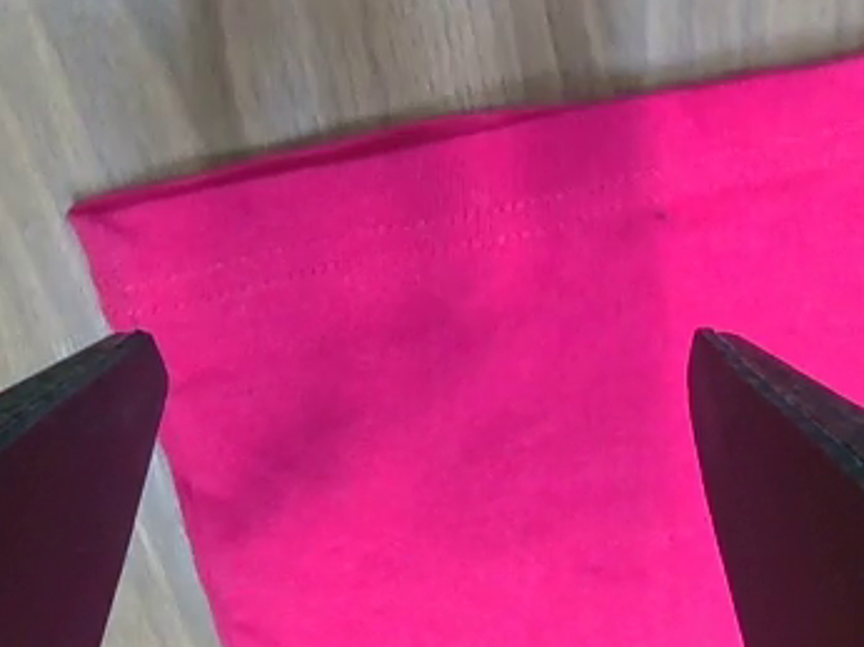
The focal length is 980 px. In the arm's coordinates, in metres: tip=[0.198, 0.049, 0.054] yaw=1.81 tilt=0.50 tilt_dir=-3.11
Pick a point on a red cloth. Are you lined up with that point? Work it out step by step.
Red cloth: at (423, 328)
Spot straight below the gripper: (406, 245)
Gap right in the image: about 0.003 m
Gap up in the image: about -0.018 m
Image right, in the arm's axes = (cos(yaw), sin(yaw)) = (cos(1.81), sin(1.81)) = (-0.237, 0.972)
Image up, in the arm's axes = (-sin(yaw), cos(yaw)) = (-0.972, -0.237)
Move = gap right * image right + gap up * image up = 0.003 * (-0.237, 0.972) + (-0.018) * (-0.972, -0.237) = (0.017, 0.007) m
Goal = tip + move = (0.198, 0.049) + (0.017, 0.007) = (0.215, 0.056) m
Distance to move = sqrt(0.017^2 + 0.007^2) = 0.018 m
Lined up (within 0.02 m)? 0.018 < 0.02, so yes
